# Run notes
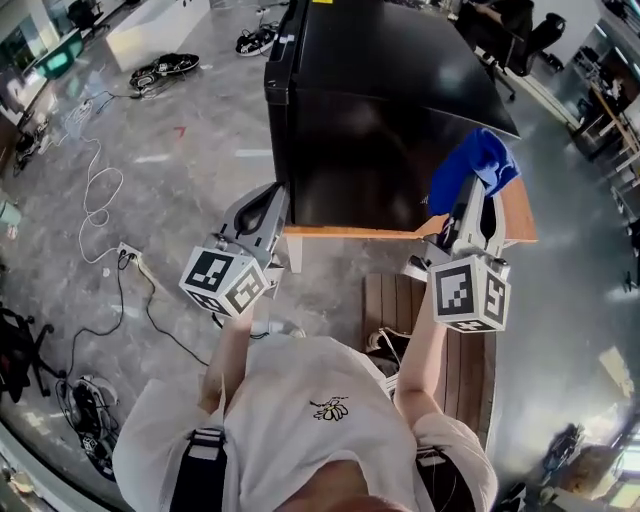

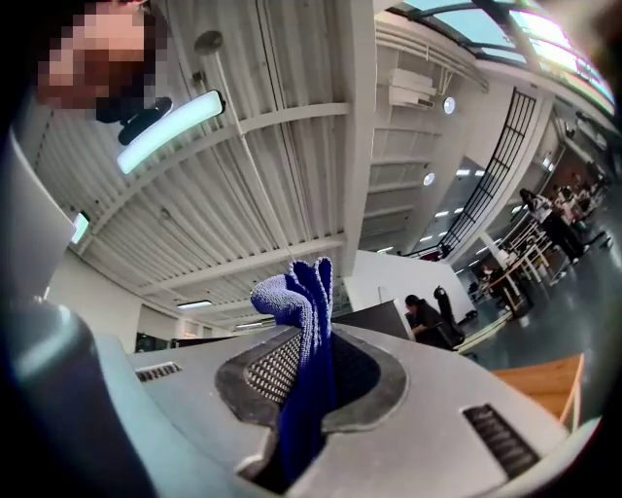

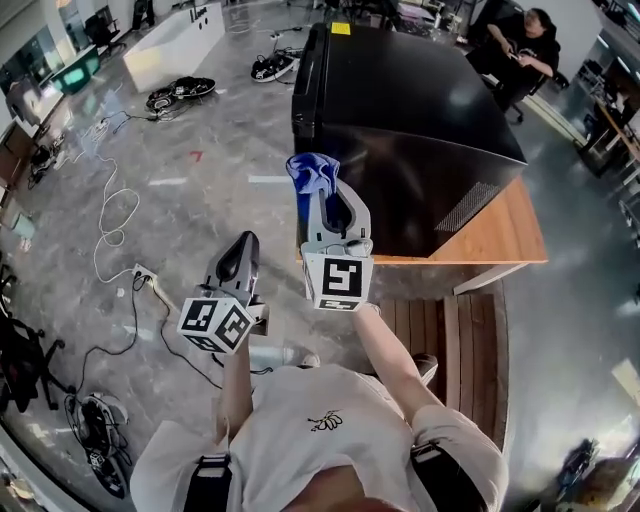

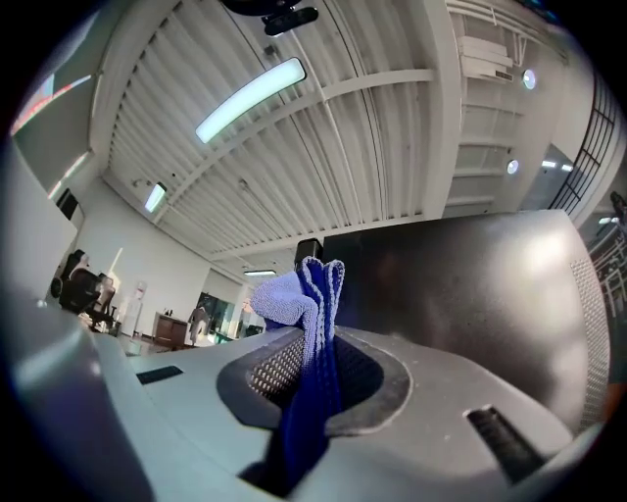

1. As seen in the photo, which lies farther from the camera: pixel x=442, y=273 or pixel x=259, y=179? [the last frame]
pixel x=259, y=179
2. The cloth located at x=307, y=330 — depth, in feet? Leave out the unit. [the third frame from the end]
0.3
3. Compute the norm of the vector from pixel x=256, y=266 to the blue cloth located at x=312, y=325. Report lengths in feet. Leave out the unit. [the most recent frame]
15.9
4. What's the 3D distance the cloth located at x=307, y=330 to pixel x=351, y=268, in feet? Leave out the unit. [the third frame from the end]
11.4
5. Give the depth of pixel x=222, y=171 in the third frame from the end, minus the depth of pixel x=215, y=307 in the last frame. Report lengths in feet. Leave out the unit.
-9.6
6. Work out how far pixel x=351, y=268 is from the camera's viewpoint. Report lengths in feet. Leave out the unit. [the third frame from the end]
11.3
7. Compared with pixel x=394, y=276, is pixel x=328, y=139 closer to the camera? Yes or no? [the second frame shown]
yes
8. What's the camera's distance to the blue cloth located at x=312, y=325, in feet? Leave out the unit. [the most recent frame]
0.3
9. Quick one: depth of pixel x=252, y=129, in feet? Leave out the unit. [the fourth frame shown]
4.1
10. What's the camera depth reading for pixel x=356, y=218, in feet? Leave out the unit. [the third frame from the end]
6.8
